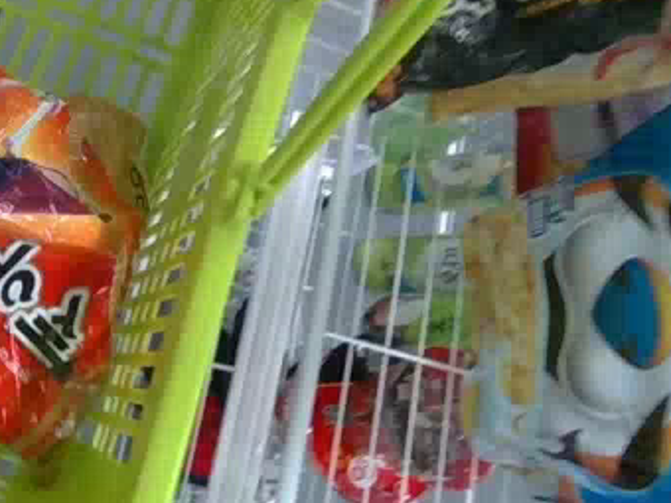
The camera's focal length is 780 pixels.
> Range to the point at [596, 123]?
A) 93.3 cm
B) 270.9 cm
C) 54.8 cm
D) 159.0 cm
C)
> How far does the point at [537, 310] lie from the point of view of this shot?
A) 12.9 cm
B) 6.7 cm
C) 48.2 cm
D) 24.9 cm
C)
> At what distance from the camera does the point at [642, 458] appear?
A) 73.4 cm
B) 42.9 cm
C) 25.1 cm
B)
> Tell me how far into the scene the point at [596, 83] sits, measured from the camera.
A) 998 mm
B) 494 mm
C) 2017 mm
B)
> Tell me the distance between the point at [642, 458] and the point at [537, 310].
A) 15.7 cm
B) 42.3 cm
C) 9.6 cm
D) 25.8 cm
C)
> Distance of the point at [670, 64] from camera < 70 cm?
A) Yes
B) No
A)
